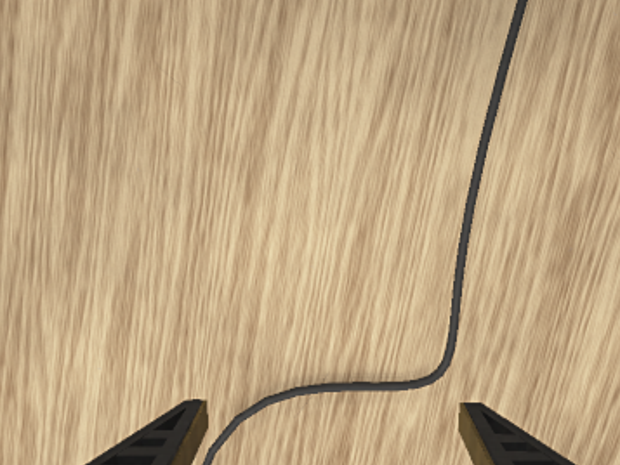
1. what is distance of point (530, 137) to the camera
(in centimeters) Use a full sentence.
Looking through the camera, point (530, 137) is about 22.4 cm away.
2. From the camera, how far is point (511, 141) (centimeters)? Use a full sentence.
The camera sees point (511, 141) at a depth of 22.4 cm.
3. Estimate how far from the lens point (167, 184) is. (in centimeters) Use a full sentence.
Point (167, 184) is at a depth of 23.6 cm.
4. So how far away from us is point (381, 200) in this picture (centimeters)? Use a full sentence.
By my estimate, point (381, 200) is 23.2 cm from the camera.
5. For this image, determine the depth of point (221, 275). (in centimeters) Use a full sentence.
Relative to the camera, point (221, 275) sits at a depth of 24.2 cm.
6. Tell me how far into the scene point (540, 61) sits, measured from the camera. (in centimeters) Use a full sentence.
Point (540, 61) has a depth from the camera of 21.8 cm.
